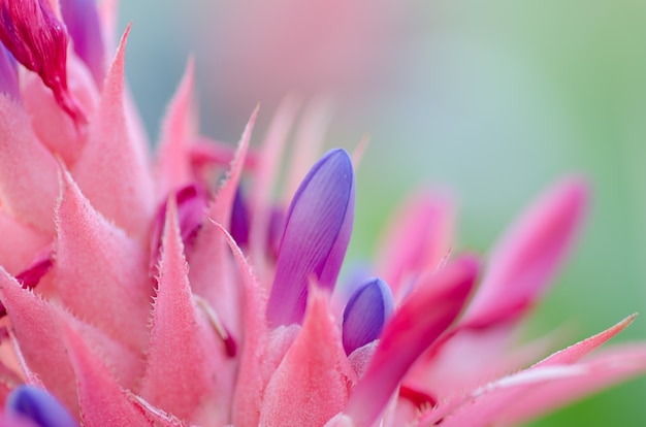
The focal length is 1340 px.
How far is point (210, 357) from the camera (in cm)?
12.7
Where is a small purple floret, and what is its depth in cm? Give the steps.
Location: (313, 236)
Endpoints: (284, 323), (342, 150)
Apparent size = sqrt((342 - 284)^2 + (323 - 150)^2) = 182 px
Physical size ≈ 1.7 cm
Distance from the camera = focal length * physical size / apparent size = 1340 * 1.7 / 182 = 12.5 cm
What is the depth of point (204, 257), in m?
0.131
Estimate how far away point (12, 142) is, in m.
0.125
